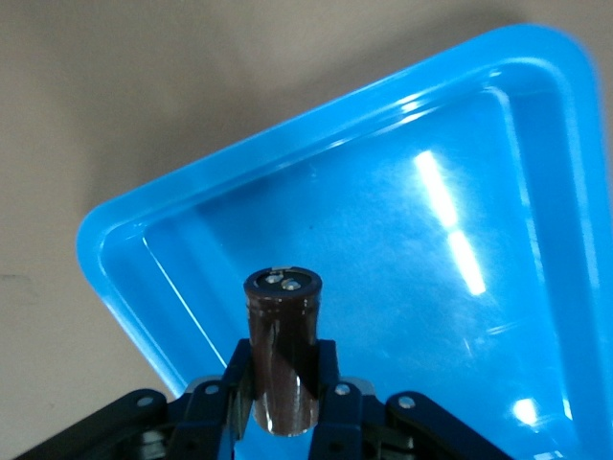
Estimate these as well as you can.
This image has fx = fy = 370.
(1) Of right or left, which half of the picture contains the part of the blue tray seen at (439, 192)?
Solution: right
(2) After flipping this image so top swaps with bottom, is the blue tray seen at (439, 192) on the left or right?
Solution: right
